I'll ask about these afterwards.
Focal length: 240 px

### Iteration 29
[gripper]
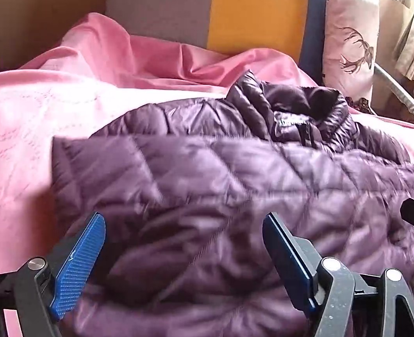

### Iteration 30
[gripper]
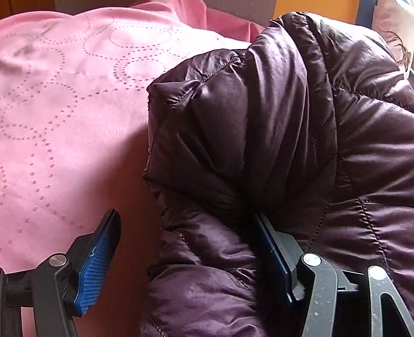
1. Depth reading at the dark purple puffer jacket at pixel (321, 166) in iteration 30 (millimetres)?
119
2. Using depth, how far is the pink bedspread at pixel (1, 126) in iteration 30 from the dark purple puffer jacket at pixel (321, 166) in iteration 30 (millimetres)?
326
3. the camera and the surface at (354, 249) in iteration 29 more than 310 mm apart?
No.
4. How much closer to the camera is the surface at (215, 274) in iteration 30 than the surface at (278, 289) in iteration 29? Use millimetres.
35
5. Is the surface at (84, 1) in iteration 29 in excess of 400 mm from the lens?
Yes.
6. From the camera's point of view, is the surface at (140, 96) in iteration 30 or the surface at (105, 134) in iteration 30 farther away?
surface at (140, 96) in iteration 30
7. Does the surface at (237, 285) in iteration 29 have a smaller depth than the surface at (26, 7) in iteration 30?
Yes.
